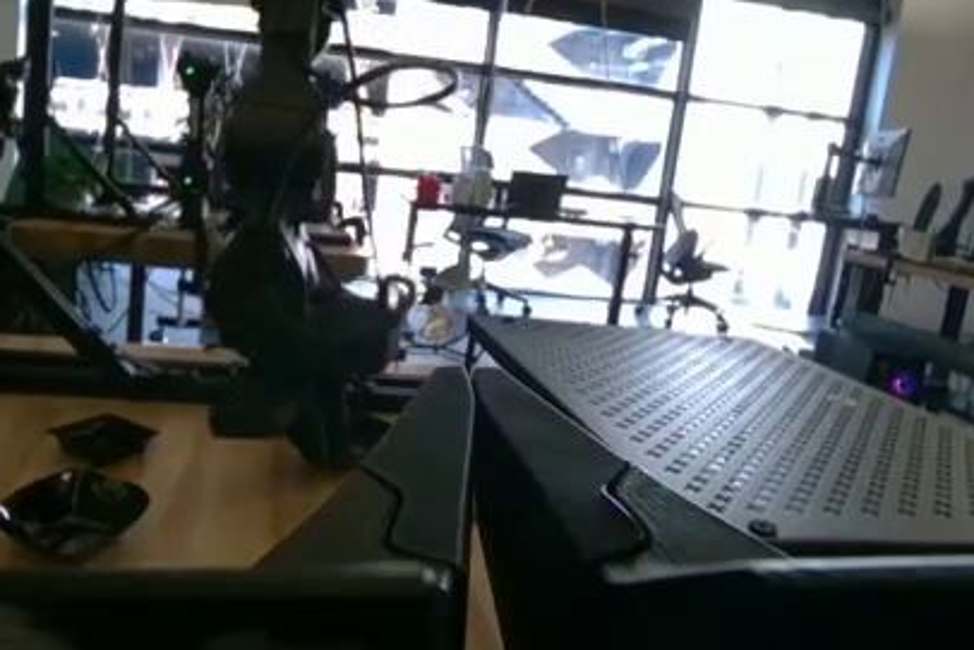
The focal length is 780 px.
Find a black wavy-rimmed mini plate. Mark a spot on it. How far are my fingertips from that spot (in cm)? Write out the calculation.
Where the fingertips would meet: at (489, 409), depth ≈ 10.9 cm
Black wavy-rimmed mini plate: at (68, 512), depth ≈ 47.8 cm
Ahead = object depth − fingertip depth = 47.8 − 10.9 = 36.9 cm
Right of the fingertips ≈ -22.2 cm
Down from the fingertips ≈ 12.6 cm
Straight-line distance = √(ahead² + right² + down²) = √(36.9² + (-22.2)² + 12.6²) = 44.9 cm
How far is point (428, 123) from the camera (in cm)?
466.6
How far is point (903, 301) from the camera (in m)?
3.91
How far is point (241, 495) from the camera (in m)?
0.57
